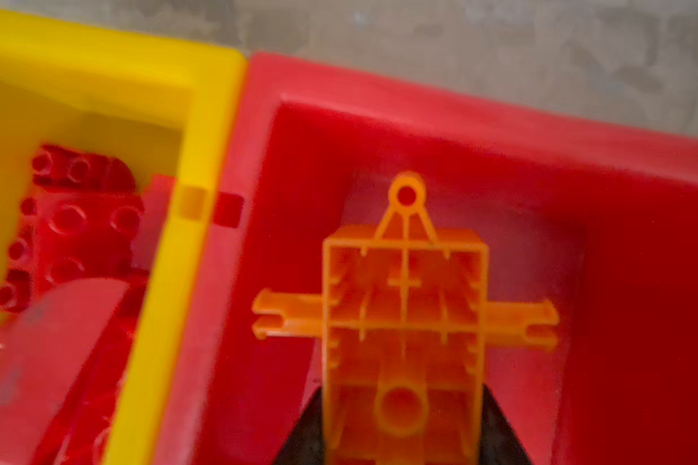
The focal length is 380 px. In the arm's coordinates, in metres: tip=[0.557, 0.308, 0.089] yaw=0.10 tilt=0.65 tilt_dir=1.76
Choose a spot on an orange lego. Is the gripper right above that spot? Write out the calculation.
Orange lego: pixel (404, 319)
Spot straight below the gripper: (402, 419)
Gap right in the image: about 0.002 m
Gap up in the image: about 0.025 m
Image right, in the arm's axes = (cos(yaw), sin(yaw)) = (cos(0.10), sin(0.10)) = (0.995, 0.100)
Image up, in the arm's axes = (-sin(yaw), cos(yaw)) = (-0.100, 0.995)
Move = gap right * image right + gap up * image up = 0.002 * (0.995, 0.100) + 0.025 * (-0.100, 0.995) = (-0.001, 0.025) m
Goal = tip + move = (0.557, 0.308) + (-0.001, 0.025) = (0.556, 0.333) m
Distance to move = sqrt((-0.001)^2 + 0.025^2) = 0.025 m
Lined up (within 0.02 m)? 0.025 >= 0.02, so no
